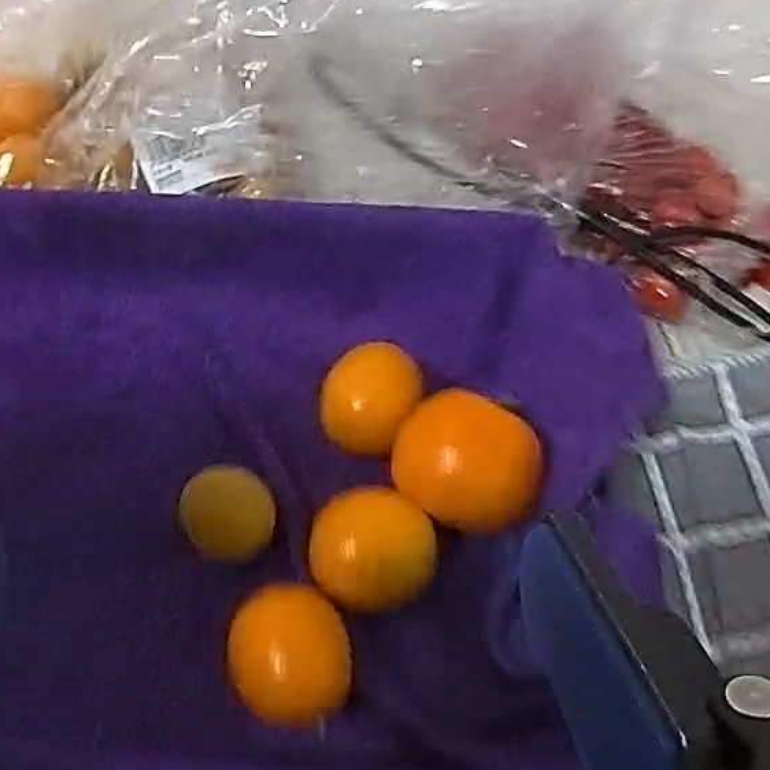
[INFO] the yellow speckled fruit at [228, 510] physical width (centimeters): 3
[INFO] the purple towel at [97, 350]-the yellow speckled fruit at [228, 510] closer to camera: yellow speckled fruit
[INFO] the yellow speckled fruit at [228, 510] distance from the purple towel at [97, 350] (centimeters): 9
